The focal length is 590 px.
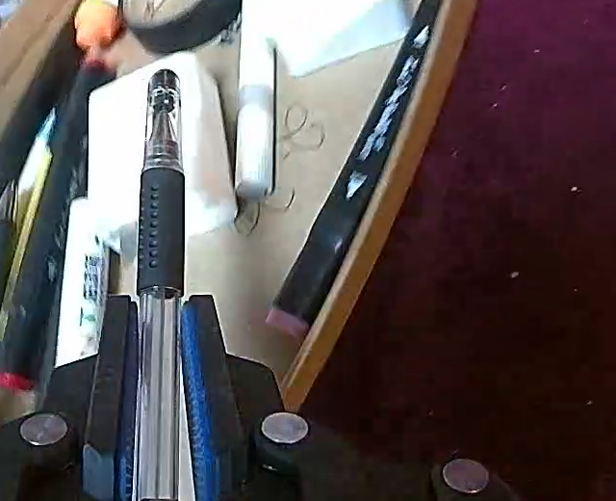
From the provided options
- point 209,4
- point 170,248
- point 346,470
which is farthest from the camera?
point 209,4

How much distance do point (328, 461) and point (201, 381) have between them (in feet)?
0.089

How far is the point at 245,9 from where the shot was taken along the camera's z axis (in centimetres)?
21.5

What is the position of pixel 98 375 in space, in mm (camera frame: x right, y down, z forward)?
(-34, 21, 93)

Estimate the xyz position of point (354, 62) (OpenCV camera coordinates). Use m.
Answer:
(0.018, -0.064, 0.199)

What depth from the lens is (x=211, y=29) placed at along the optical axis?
225mm

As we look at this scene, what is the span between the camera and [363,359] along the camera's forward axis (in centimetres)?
17.3

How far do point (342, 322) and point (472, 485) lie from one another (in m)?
0.094

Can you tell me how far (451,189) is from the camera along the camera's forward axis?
0.599ft

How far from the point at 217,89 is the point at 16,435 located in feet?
0.554

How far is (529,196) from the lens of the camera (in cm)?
17.3

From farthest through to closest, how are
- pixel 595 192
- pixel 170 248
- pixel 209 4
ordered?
pixel 209 4 → pixel 595 192 → pixel 170 248

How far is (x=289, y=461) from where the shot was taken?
0.078m

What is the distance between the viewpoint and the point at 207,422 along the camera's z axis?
0.085 meters

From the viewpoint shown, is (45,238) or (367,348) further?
(45,238)

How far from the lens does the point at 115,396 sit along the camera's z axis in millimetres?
89

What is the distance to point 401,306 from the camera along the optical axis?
175 mm

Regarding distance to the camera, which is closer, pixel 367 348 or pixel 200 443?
pixel 200 443

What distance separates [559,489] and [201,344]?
0.109m

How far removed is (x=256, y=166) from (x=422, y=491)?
0.426ft

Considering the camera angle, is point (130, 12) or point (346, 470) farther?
point (130, 12)

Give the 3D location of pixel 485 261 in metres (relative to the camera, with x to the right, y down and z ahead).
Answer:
(0.053, 0.005, 0.172)
